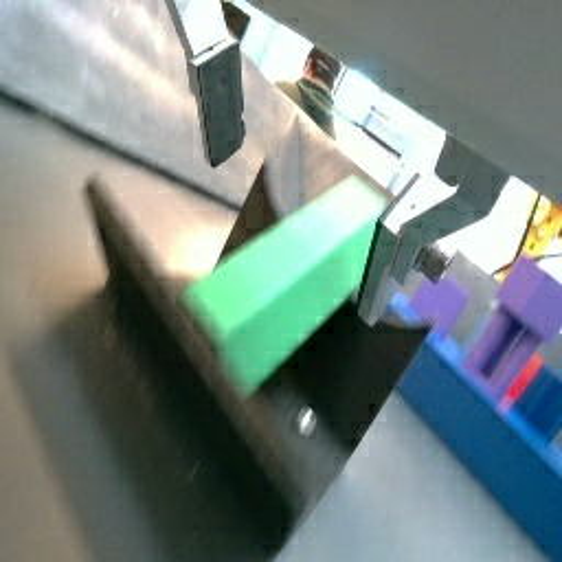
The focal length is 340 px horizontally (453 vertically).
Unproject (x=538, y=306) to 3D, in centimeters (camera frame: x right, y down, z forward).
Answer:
(23.7, 1.7, 30.4)

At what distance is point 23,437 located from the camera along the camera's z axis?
9.1cm

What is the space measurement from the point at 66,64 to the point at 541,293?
42.7cm

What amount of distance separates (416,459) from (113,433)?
0.721 feet

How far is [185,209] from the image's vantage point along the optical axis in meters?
0.321

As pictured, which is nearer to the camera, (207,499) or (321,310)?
(207,499)

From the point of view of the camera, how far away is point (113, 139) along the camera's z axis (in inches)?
11.78

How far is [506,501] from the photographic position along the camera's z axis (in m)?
0.294

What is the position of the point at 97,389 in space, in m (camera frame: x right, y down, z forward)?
(-0.061, 0.028, 0.117)

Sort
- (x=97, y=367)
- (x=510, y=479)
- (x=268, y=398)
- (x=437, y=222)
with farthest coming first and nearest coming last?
(x=510, y=479) → (x=268, y=398) → (x=97, y=367) → (x=437, y=222)

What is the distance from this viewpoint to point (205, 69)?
13.8cm

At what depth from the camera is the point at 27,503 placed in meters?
0.082

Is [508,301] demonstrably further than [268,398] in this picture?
Yes

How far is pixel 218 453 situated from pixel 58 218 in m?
0.130

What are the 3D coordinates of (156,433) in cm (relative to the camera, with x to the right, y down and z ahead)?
(-4.1, 4.0, 12.0)

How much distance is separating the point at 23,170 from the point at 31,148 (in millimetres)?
32

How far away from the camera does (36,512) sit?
81mm

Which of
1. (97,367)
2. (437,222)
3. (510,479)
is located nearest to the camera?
(437,222)

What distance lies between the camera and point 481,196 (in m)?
0.084

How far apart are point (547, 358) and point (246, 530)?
21.49 inches

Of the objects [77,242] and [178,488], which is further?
[77,242]

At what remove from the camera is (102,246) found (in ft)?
0.479

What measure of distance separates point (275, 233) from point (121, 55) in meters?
0.267
